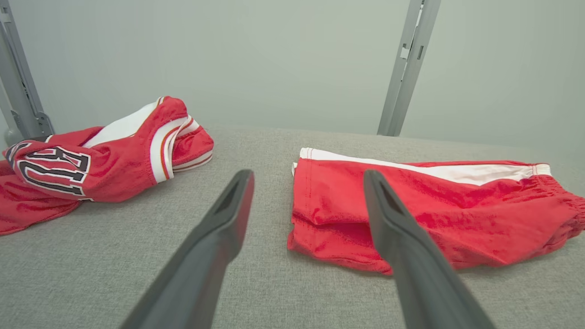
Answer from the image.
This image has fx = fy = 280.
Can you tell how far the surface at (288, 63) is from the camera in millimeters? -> 721 mm
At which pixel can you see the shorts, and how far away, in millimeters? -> (446, 216), 267 mm
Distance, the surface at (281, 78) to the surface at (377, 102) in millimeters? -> 280 mm
